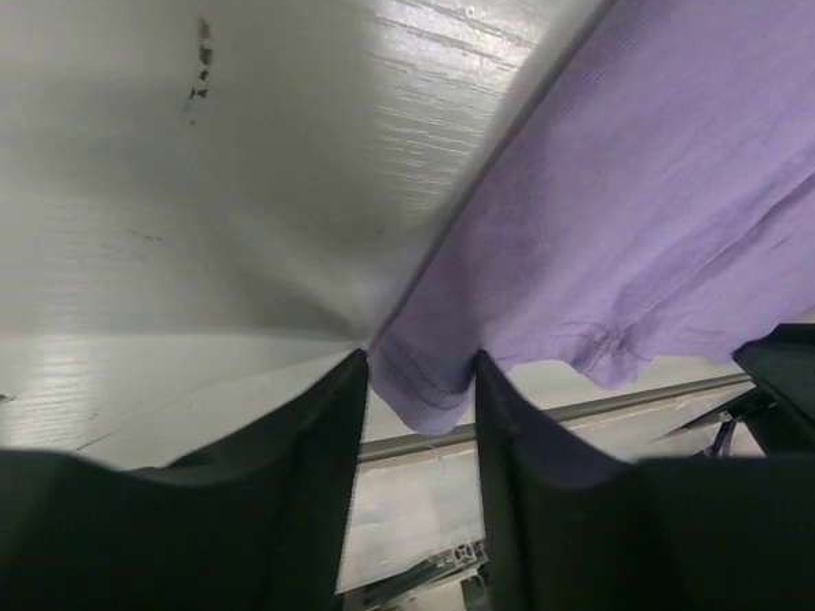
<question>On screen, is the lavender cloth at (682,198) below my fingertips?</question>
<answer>no</answer>
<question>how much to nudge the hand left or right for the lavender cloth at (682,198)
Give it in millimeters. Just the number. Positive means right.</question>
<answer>+69</answer>
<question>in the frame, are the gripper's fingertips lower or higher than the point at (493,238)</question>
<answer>lower</answer>
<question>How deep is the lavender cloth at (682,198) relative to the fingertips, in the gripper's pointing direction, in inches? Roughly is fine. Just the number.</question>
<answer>1</answer>
